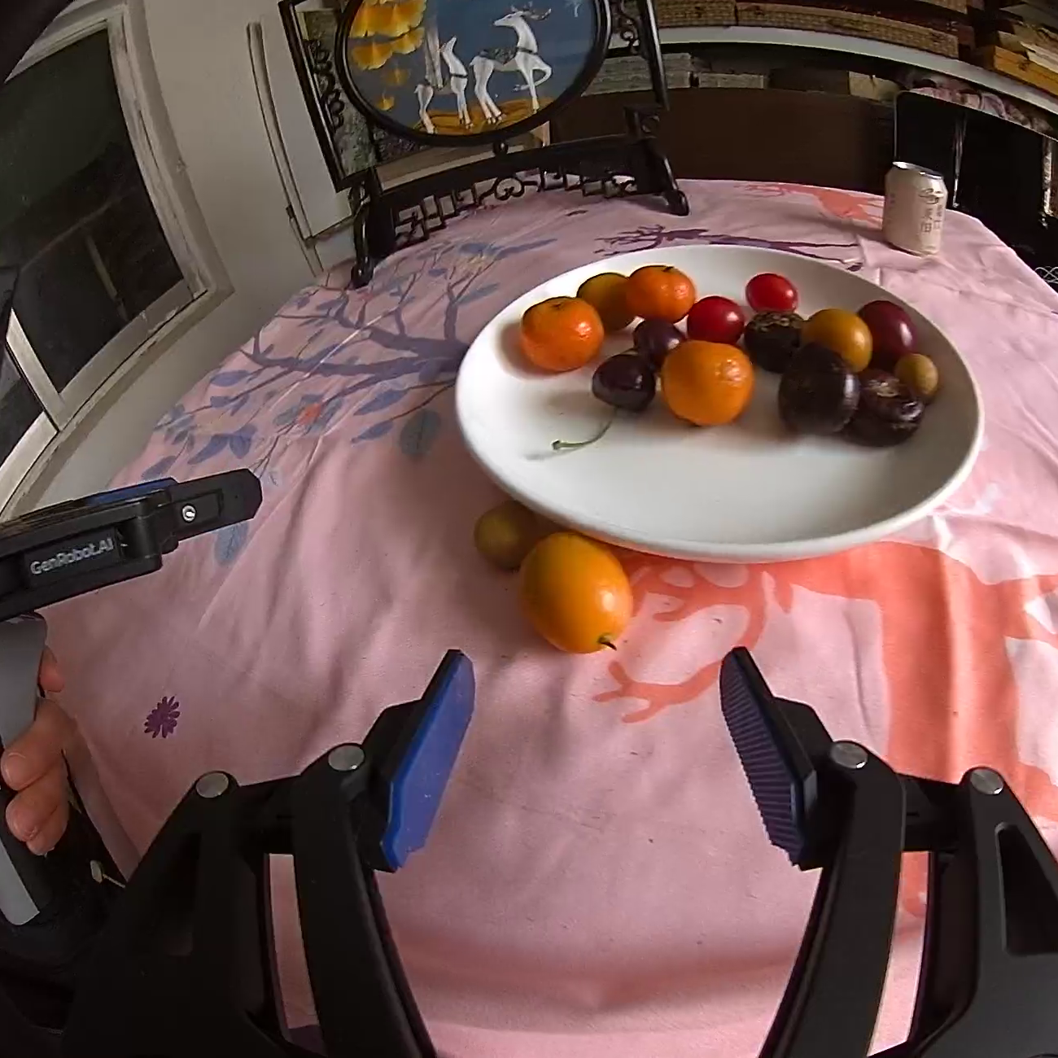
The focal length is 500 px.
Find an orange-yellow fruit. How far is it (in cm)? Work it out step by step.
Pixel: (577, 601)
Opposite edges: (531, 548), (619, 636)
Apparent span = √((619 - 531)² + (636 - 548)²) = 124 px
Actual span ≈ 3.9 cm
Distance from the camera = focal length · actual span / apparent span = 500 · 3.9 / 124 = 15.7 cm
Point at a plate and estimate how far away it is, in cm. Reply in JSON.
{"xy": [745, 490], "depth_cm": 19.4}
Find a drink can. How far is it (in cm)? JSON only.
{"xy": [916, 192], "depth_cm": 31.5}
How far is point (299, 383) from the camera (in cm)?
33.9
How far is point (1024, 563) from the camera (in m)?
0.152
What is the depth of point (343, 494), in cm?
23.6
